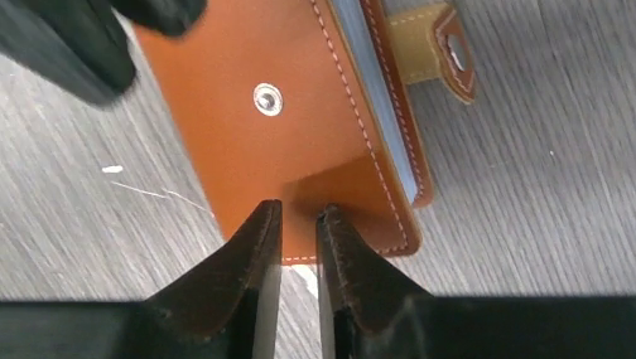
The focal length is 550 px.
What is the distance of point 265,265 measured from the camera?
0.344 ft

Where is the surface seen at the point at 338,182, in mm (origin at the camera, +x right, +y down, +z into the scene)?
(5, 0, 144)

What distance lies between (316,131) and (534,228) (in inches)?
3.39

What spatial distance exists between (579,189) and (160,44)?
0.133 metres

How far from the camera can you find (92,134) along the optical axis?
20.1cm

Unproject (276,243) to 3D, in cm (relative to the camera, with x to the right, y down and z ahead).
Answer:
(-1.0, 1.5, 12.9)

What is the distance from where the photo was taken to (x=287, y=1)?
128 millimetres

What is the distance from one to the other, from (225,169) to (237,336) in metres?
0.092

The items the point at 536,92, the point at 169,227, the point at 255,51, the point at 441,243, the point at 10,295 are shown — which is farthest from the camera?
the point at 10,295

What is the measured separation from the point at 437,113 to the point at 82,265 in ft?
0.519

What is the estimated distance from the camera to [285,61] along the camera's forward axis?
13.4 cm

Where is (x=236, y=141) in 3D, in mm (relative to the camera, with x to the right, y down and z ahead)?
(-22, -10, 149)

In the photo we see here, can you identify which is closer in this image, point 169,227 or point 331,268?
point 331,268

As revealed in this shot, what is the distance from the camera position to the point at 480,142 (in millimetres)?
172

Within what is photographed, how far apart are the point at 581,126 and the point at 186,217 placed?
0.139 meters

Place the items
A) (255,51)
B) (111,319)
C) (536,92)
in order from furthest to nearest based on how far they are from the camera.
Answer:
(536,92)
(255,51)
(111,319)

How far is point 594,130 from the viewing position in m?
0.163

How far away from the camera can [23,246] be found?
0.759 feet

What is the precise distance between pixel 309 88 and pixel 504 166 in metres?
0.074

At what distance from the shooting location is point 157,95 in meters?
0.189

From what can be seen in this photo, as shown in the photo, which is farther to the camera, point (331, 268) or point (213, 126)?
point (213, 126)

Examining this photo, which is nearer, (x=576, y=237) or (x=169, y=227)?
(x=576, y=237)

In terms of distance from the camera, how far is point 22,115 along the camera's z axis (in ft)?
0.673
